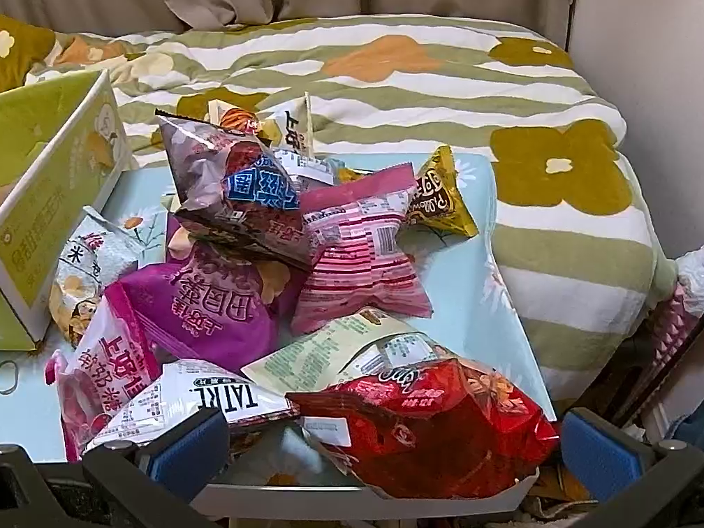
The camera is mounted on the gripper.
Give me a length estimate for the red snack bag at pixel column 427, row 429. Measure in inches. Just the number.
4.3
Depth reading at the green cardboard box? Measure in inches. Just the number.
19.7
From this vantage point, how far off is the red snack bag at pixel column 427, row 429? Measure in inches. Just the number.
8.8
